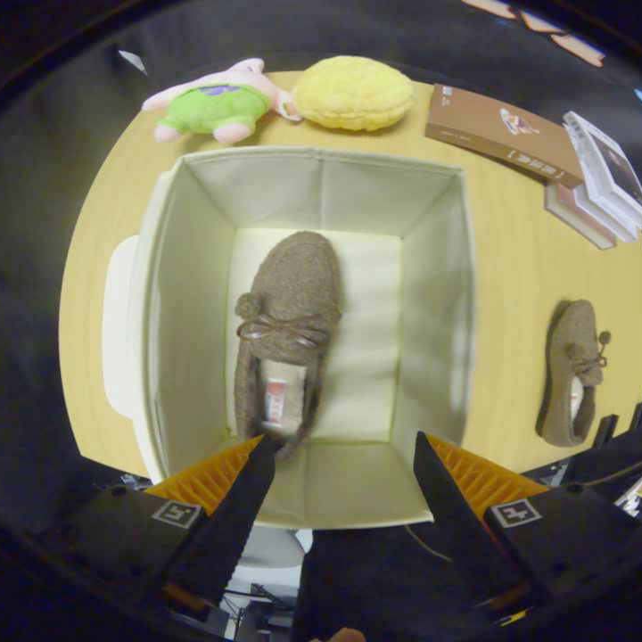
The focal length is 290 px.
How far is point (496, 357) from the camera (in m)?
0.35
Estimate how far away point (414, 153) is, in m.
0.34
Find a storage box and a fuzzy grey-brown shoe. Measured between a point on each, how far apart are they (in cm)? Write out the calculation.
Storage box: at (242, 194), depth: about 20.5 cm
Fuzzy grey-brown shoe: at (289, 306), depth: about 22.4 cm
Gap in the image plane: about 11.6 cm
Depth gap = 22.4 - 20.5 = 1.9 cm
Total distance = sqrt(gap in the image plane^2 + depth gap^2) = sqrt(11.6^2 + 1.9^2) = 11.8 cm
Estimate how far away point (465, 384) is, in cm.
16.0
